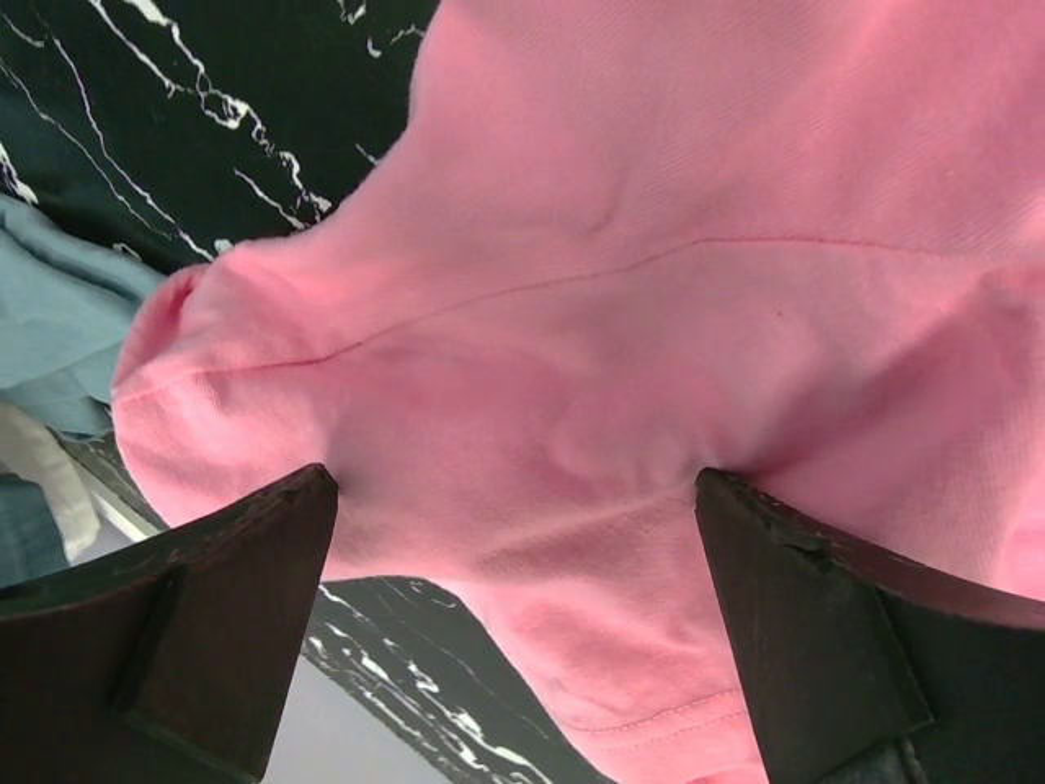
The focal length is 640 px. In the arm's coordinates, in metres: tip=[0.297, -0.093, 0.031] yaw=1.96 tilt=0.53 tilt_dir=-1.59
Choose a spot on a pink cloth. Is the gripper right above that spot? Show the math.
Pink cloth: at (665, 237)
Where the gripper would land: (516, 480)
Gap right in the image ≈ 0.021 m
Gap up in the image ≈ 0.059 m
Image right, in the arm's axes = (cos(yaw), sin(yaw)) = (cos(1.96), sin(1.96)) = (-0.379, 0.925)
Image up, in the arm's axes = (-sin(yaw), cos(yaw)) = (-0.925, -0.379)
Move = gap right × image right + gap up × image up = 0.021 × (-0.379, 0.925) + 0.059 × (-0.925, -0.379) = (-0.063, -0.003) m
Target = tip + move = (0.297, -0.093) + (-0.063, -0.003) = (0.234, -0.096) m
Length of the move = √((-0.063)² + (-0.003)²) = 0.063 m
Lined up (within 0.02 m)? 0.063 ≥ 0.02, so no
